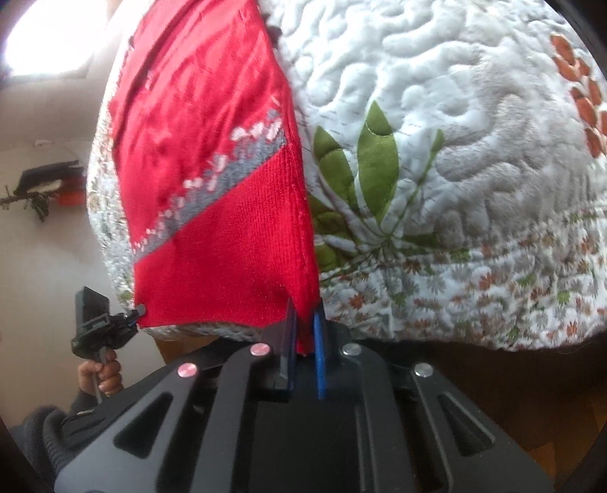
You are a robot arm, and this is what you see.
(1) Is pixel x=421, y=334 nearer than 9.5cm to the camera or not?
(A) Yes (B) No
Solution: B
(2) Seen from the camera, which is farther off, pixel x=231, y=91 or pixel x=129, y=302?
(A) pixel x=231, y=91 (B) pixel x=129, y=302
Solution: B
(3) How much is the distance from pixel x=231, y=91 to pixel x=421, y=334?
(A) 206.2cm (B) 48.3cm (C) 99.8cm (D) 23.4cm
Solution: D
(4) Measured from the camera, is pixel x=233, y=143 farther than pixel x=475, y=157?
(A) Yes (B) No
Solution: A
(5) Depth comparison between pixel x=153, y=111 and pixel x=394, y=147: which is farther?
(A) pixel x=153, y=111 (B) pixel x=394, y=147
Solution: A
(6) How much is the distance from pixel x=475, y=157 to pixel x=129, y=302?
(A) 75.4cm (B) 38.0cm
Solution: A
